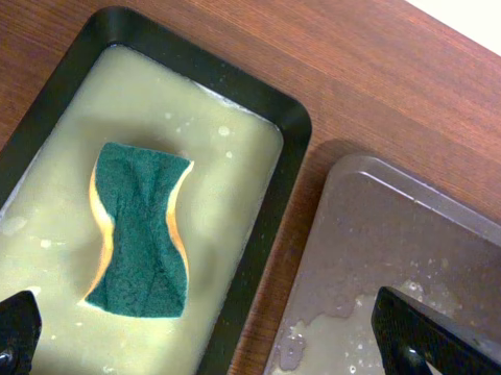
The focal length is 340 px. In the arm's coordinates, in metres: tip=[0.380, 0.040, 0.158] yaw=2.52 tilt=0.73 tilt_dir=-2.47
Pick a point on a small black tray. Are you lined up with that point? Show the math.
Small black tray: pixel (291, 136)
Where the gripper would land if lowered straight down: (157, 287)
Offset right in the picture ≈ 0.111 m
Offset up in the picture ≈ 0.124 m
Picture right, in the arm's axes = (cos(yaw), sin(yaw)) = (cos(2.52), sin(2.52)) = (-0.813, 0.582)
Picture up, in the arm's axes = (-sin(yaw), cos(yaw)) = (-0.582, -0.813)
Move = offset right · picture right + offset up · picture up = 0.111 · (-0.813, 0.582) + 0.124 · (-0.582, -0.813) = (-0.162, -0.036) m
Goal = tip + move = (0.380, 0.040) + (-0.162, -0.036) = (0.218, 0.004) m
Distance to move = √((-0.162)² + (-0.036)²) = 0.166 m
Lined up (within 0.02 m)? 0.166 ≥ 0.02, so no
